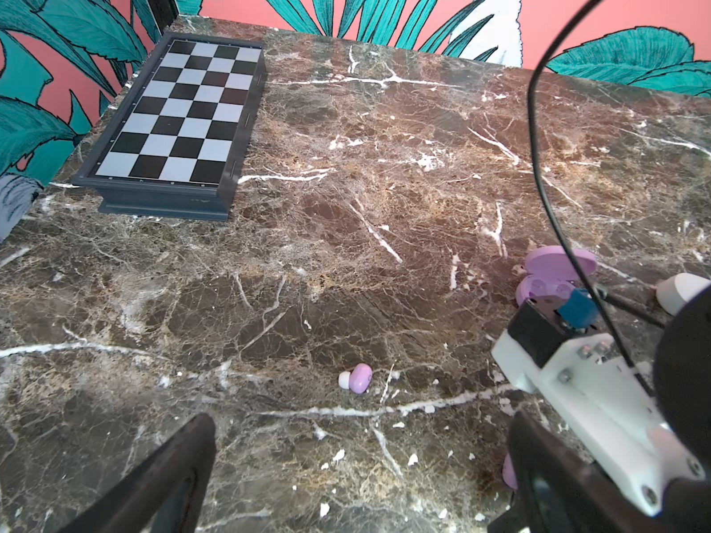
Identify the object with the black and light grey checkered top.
It is a chessboard with a dark frame.
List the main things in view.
Checkered board, lilac earbud, lilac case, robot parts, cable, marbled surface, leafy wall
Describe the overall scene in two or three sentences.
A brown marble-patterned surface with white veins fills most of the view, with a checkered board in the upper left and a few small lilac items lying around. Part of a white and black robot mechanism with a dark cable is on the right, and dark gripper fingers show at the bottom. Behind the surface is a coral pink wall with teal leaf designs.
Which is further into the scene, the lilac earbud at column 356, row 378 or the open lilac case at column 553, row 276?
That's the open lilac case.
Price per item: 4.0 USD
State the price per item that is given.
4.0 USD
